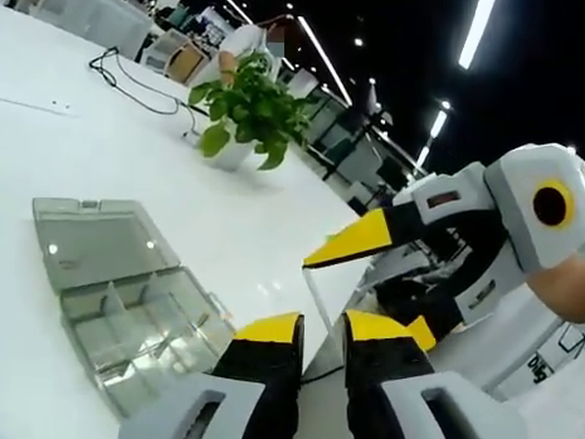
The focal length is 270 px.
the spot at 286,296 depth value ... 18.7 in
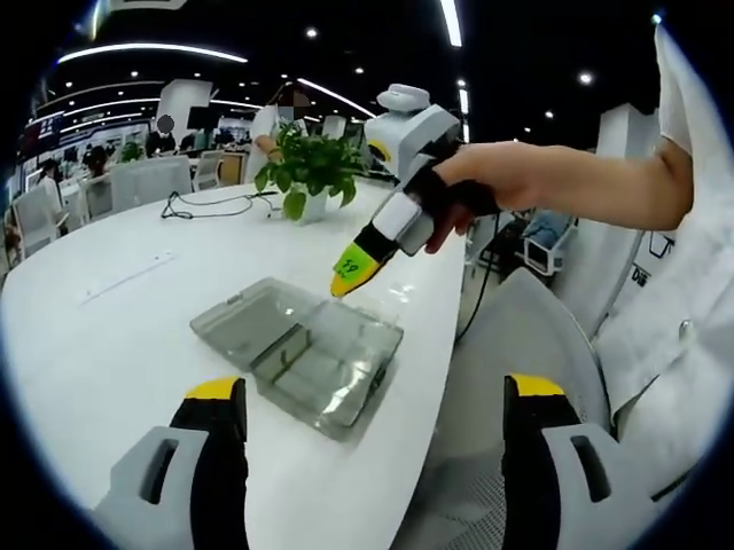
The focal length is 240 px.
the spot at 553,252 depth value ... 72.9 in
